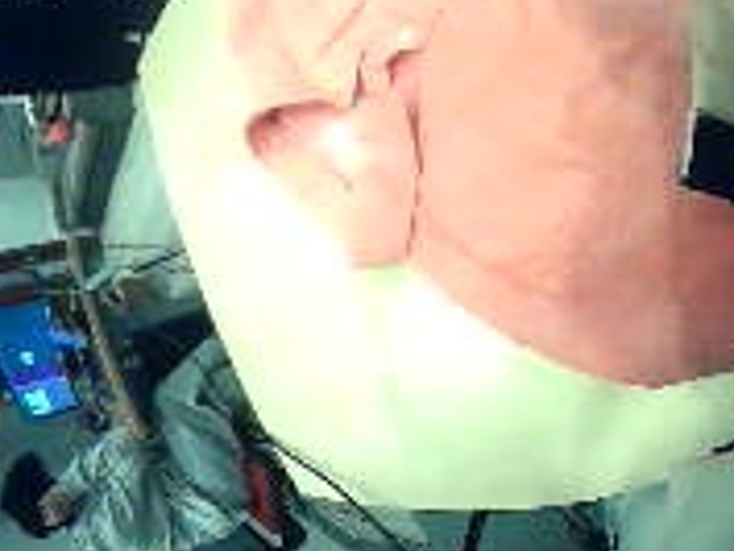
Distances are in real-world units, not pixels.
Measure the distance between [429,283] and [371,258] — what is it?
0.148 ft

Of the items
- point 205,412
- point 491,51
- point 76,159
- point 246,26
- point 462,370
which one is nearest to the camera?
point 491,51

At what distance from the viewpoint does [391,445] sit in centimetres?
27.3

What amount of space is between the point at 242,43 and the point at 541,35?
28.3 centimetres

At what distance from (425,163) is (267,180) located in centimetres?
16.0

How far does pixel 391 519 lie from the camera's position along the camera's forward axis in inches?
54.20

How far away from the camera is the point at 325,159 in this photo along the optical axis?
22.3 centimetres

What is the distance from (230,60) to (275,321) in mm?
292

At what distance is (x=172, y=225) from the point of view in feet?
6.414

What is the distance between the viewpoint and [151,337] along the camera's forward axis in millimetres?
1471

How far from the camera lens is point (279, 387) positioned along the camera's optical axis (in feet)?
1.129

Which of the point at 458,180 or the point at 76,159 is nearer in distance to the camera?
the point at 458,180

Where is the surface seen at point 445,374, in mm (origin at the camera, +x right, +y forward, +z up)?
(60, 228, -76)

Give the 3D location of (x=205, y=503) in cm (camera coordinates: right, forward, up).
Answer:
(-54.1, 84.2, -80.2)

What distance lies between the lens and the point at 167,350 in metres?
1.463

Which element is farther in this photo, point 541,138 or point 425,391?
point 425,391

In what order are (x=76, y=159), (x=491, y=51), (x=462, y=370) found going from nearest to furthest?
1. (x=491, y=51)
2. (x=462, y=370)
3. (x=76, y=159)

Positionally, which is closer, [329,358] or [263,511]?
[329,358]

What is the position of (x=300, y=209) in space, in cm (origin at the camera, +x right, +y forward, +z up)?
(-5.8, 26.5, 5.9)

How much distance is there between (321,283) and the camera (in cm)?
27.2

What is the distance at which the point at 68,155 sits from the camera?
2.069 meters

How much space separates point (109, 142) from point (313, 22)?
11.130 feet

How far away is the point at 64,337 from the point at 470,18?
1.413 m
